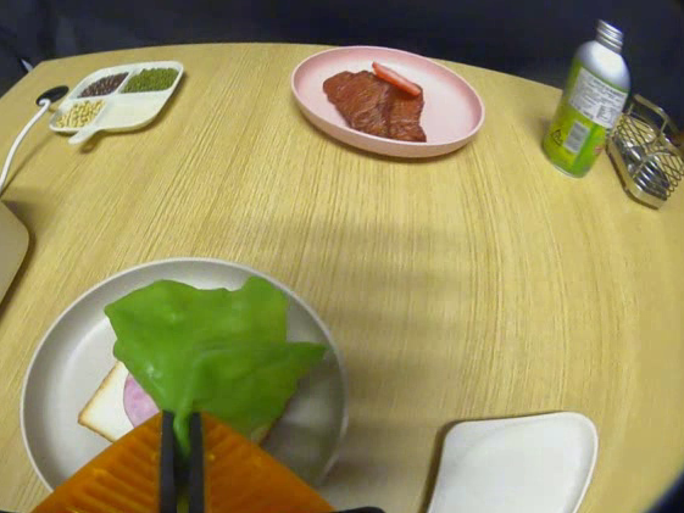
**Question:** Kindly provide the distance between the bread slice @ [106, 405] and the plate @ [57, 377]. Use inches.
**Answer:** Approx. 2.2 inches.

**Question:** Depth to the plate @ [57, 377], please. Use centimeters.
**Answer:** Approx. 20.1 centimeters.

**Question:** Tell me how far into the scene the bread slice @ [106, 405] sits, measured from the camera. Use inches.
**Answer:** Approx. 7.2 inches.

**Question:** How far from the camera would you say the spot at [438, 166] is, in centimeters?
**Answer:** Approx. 35.8 centimeters.

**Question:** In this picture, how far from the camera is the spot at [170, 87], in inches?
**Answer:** Approx. 15.7 inches.

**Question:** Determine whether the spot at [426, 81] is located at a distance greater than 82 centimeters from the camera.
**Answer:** No.

